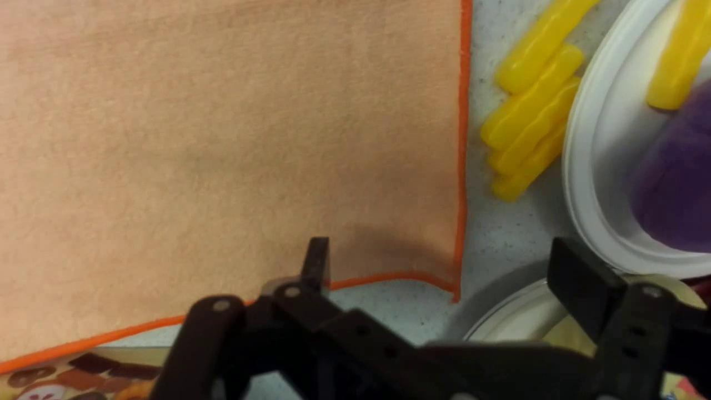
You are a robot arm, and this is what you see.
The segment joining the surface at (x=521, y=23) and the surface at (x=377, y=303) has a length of 16 cm.
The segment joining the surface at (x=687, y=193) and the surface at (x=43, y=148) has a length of 26 cm.
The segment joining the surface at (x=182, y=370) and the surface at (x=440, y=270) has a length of 16 cm.
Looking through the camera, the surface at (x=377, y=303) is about 24 cm away.
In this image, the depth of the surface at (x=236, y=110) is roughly 17 cm.
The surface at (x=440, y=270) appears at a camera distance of 23 cm.
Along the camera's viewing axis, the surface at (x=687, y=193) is 16 cm out.
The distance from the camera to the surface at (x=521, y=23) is 17 cm.
